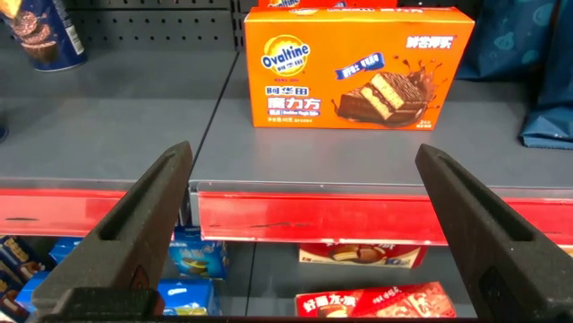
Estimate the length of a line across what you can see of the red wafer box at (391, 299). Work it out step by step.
True size: about 25.2 cm
Edges: (295, 299), (449, 299)
Apparent size = 449 - 295 = 154 px
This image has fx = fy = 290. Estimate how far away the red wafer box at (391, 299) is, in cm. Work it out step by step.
Depth = focal length * true size / apparent size = 290 * 25.2 / 154 = 47.5 cm
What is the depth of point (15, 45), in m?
0.461
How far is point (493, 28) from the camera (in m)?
0.341
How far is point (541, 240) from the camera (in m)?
0.075
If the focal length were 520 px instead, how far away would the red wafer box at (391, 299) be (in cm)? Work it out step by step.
Depth = focal length * true size / apparent size = 520 * 25.2 / 154 = 85.1 cm
